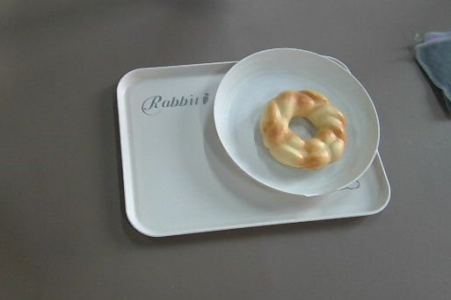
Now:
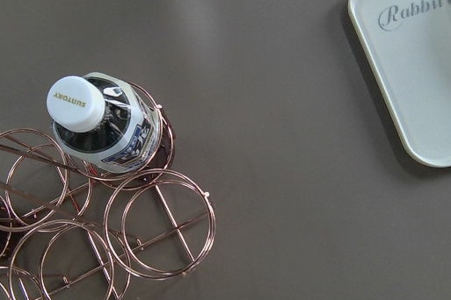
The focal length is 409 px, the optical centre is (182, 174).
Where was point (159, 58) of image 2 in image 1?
out of view
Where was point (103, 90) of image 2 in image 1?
out of view
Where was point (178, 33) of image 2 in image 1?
out of view
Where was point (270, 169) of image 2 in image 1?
[6, 210]
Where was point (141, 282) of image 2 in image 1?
out of view
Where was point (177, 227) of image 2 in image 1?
out of view
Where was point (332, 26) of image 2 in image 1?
[104, 102]
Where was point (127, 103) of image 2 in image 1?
out of view
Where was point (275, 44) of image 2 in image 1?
[52, 107]
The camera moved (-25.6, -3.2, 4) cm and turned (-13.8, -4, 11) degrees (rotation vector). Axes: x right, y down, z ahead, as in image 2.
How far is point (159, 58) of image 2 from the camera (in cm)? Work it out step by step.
In image 1: out of view, so can't triangulate
Depth ≈ 46.6 cm
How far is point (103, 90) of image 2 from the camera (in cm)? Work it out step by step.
In image 1: out of view, so can't triangulate
Depth ≈ 26.2 cm
